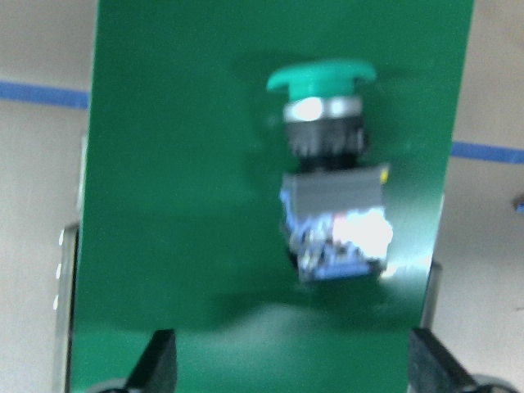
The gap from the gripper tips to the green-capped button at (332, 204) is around 0.06 metres.
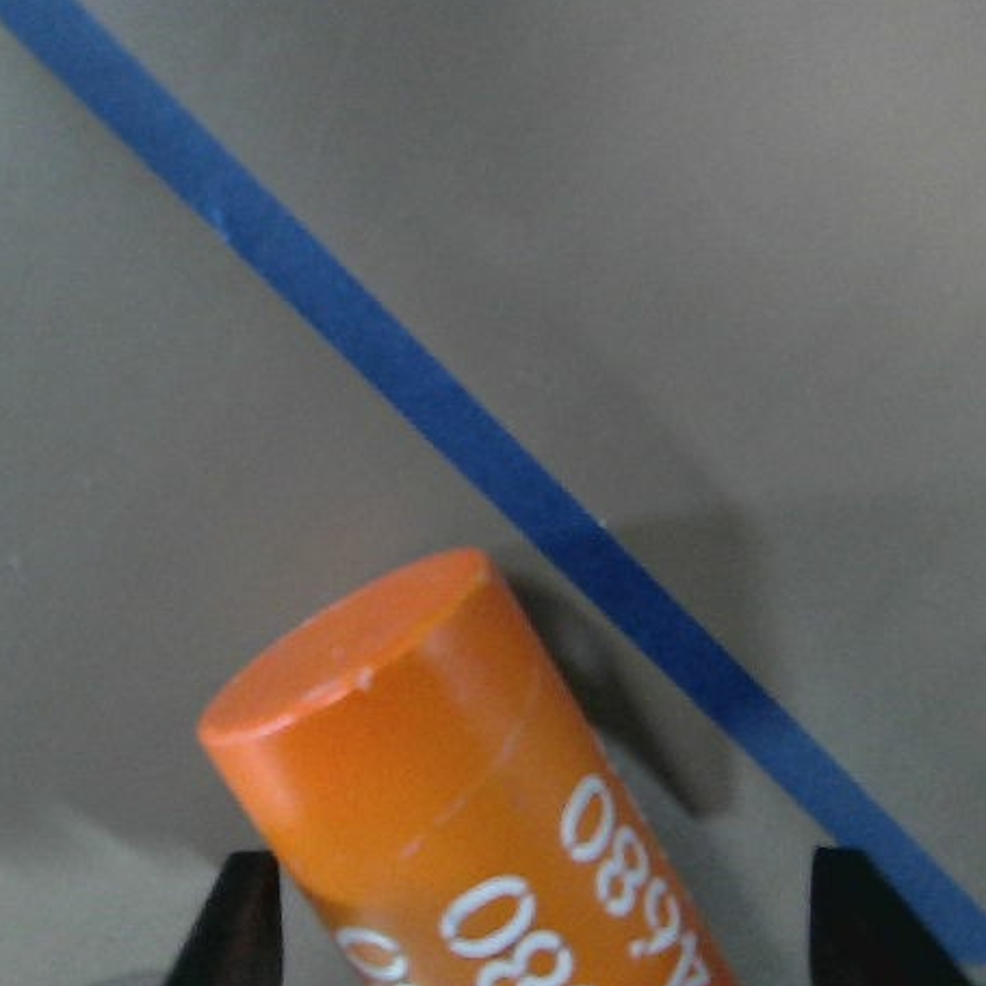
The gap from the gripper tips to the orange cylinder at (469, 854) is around 0.05 metres.
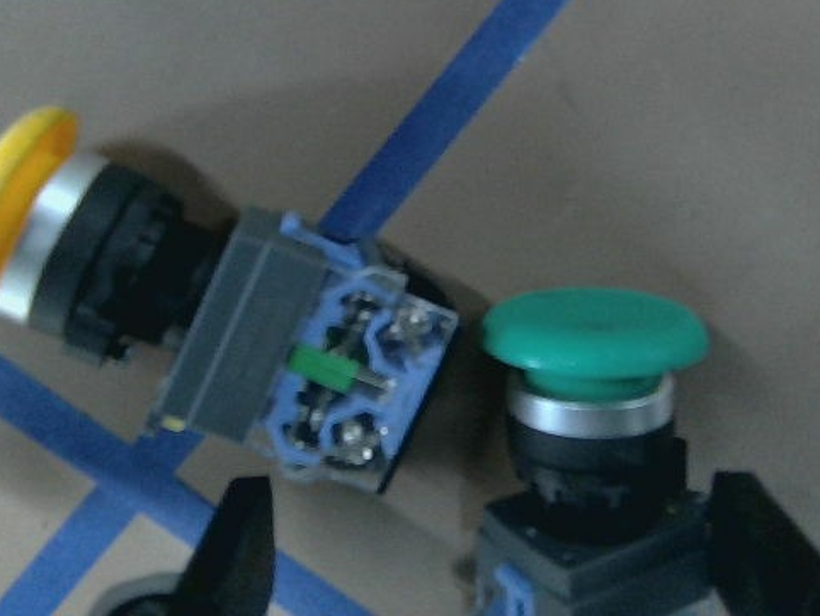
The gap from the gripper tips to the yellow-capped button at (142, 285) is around 0.08 metres.
